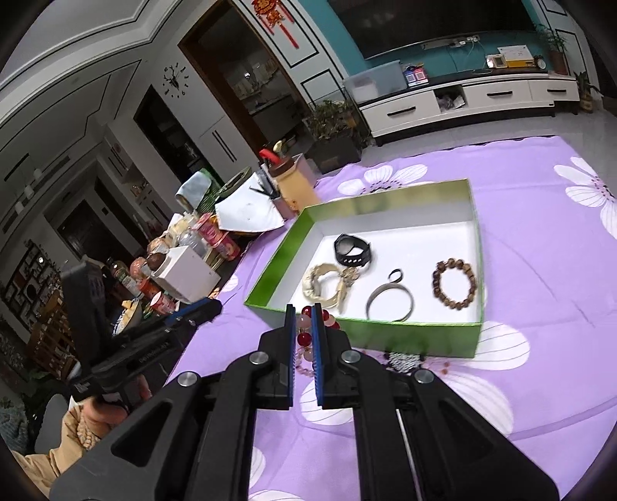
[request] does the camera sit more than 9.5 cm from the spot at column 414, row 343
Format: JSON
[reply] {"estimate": true}
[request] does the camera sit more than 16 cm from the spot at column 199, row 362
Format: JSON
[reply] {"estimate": true}
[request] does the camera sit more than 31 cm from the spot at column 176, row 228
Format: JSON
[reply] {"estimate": true}
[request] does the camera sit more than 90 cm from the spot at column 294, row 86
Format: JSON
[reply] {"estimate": true}
